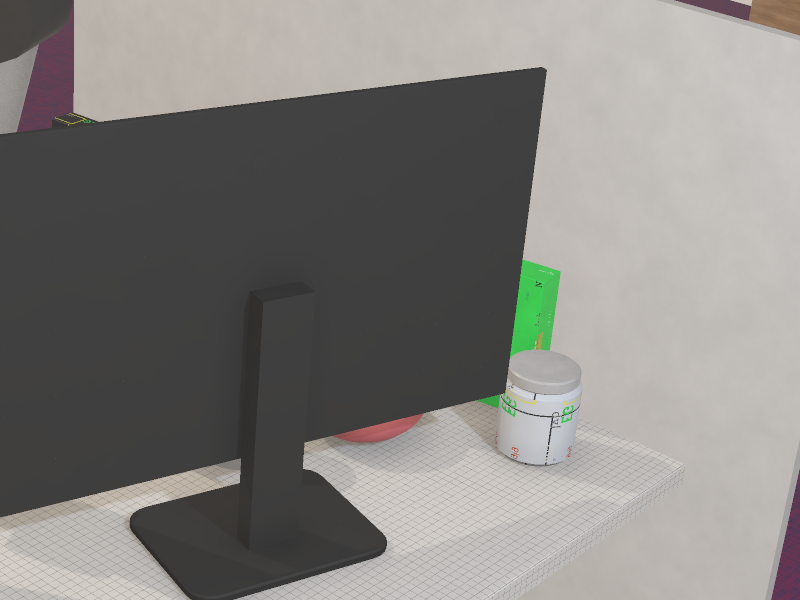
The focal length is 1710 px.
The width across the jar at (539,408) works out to 0.3ft.
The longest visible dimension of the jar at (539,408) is 0.4ft.
